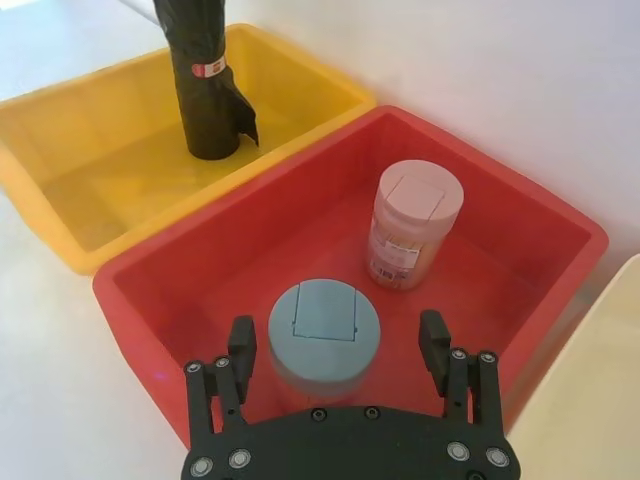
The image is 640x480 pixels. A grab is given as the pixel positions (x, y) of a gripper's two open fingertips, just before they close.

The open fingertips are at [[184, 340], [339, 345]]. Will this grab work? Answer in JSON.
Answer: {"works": false, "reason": "finger_hits_object"}

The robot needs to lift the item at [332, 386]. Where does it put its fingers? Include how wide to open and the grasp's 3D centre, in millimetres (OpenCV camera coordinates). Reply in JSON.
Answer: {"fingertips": [[251, 346], [394, 362]], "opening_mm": 70, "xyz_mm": [0, 56, 192]}

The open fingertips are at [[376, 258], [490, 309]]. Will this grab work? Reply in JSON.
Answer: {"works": false, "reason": "slips"}

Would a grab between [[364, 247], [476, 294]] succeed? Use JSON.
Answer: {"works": false, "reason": "slips"}

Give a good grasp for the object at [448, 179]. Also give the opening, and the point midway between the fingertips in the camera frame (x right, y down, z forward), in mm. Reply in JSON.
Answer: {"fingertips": [[357, 205], [465, 239]], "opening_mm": 71, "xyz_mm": [56, -12, 251]}

